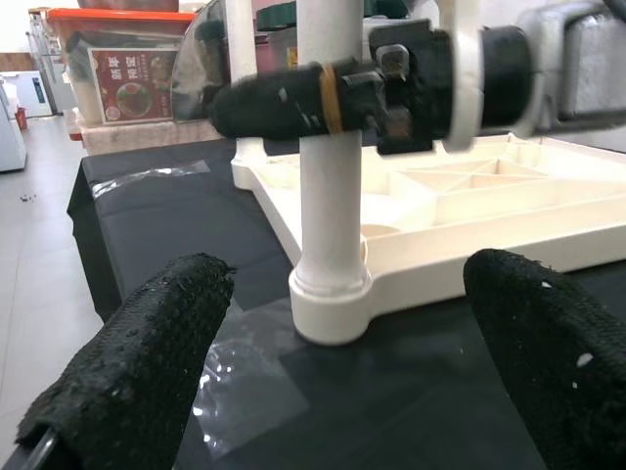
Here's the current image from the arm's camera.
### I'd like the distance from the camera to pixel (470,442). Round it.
About 19cm.

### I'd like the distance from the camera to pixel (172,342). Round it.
About 7cm.

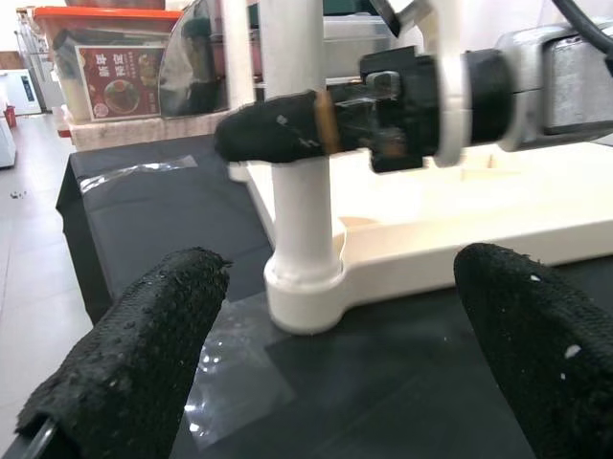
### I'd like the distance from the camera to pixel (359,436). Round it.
About 19cm.

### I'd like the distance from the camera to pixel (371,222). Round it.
About 39cm.

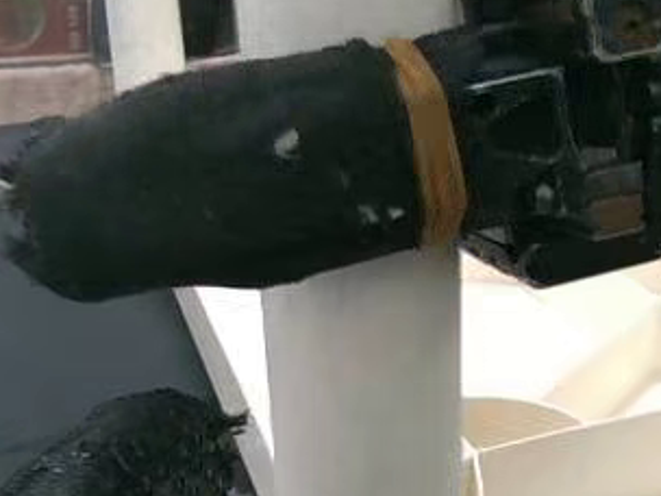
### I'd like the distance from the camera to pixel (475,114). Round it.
About 12cm.

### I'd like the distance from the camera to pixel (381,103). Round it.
About 11cm.

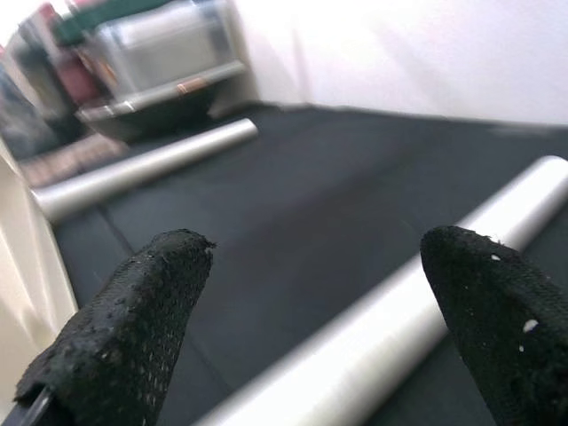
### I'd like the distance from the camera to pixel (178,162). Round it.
About 67cm.

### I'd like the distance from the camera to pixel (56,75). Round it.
About 104cm.

